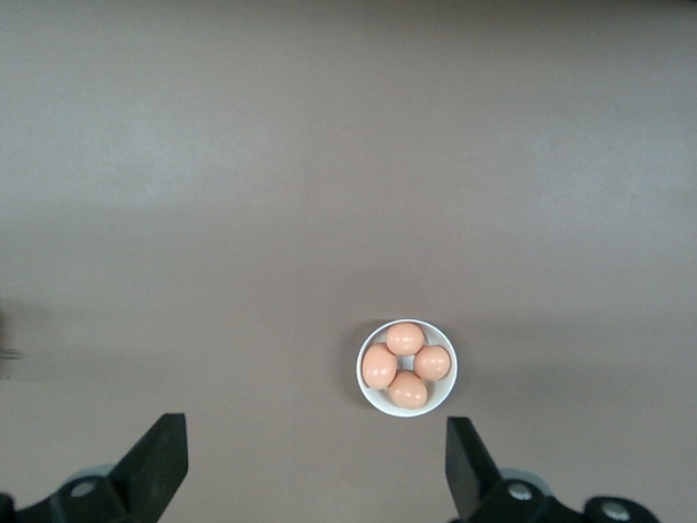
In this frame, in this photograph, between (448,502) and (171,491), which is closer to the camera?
(171,491)

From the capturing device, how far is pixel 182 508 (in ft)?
1.914

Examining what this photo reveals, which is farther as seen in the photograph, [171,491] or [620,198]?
[620,198]

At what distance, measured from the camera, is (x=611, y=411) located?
57.4 cm

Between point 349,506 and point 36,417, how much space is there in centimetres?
42.7

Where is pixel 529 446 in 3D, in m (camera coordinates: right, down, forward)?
(0.238, 0.244, 0.577)

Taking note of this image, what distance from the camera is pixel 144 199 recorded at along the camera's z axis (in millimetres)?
543

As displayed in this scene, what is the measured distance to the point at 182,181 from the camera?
1.775 ft

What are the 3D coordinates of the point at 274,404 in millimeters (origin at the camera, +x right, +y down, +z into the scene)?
(-96, 185, 570)

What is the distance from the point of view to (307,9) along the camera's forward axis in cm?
52.2

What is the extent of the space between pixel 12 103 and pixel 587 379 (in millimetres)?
795

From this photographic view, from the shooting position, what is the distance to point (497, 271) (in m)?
0.555

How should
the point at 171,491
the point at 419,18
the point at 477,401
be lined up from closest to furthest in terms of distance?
1. the point at 171,491
2. the point at 419,18
3. the point at 477,401

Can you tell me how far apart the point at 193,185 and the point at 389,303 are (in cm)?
28.2

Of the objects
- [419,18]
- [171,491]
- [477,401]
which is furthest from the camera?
[477,401]

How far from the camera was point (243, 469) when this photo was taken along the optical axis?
57.9cm

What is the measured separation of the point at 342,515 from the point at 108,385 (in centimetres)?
35.3

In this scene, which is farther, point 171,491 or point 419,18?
point 419,18

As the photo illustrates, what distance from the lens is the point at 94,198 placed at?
0.542 meters

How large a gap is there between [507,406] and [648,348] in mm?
197

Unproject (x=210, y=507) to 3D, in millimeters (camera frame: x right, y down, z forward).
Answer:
(-185, 328, 584)

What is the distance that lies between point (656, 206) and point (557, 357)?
0.225 metres

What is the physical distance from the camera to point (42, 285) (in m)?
0.554
